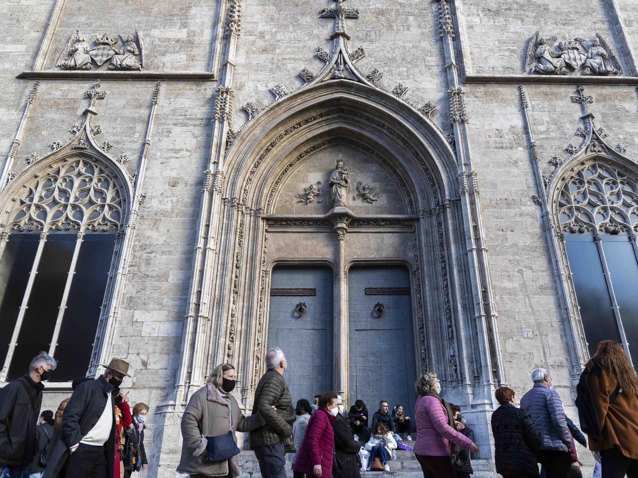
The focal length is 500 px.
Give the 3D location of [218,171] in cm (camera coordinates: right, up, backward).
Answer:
(-238, 161, -1200)

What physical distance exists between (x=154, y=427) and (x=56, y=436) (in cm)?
442

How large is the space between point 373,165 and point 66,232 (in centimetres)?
794

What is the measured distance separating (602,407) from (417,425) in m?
1.92

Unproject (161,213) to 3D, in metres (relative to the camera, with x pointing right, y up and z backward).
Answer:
(-3.65, 0.58, -11.77)

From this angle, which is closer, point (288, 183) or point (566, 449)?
point (566, 449)

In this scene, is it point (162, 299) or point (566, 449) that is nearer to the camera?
point (566, 449)

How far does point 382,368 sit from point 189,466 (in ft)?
25.2

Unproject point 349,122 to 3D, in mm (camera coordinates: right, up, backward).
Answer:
(836, 3215, -13903)

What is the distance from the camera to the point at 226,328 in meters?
10.9

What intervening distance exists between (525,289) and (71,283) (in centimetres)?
1013

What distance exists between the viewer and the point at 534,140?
12.5m

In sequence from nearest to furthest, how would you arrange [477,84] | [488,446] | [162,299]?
[488,446] → [162,299] → [477,84]

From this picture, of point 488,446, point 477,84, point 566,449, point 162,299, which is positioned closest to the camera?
point 566,449

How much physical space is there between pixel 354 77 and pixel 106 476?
11480mm

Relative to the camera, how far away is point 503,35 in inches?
564

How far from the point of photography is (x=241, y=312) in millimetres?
11551

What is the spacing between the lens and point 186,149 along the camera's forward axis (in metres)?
12.5

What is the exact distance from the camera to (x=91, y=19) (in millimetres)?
14817

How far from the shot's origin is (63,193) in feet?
41.1

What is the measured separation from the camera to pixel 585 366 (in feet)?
14.0

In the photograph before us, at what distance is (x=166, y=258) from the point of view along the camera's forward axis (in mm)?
11304

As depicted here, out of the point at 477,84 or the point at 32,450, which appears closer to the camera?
the point at 32,450
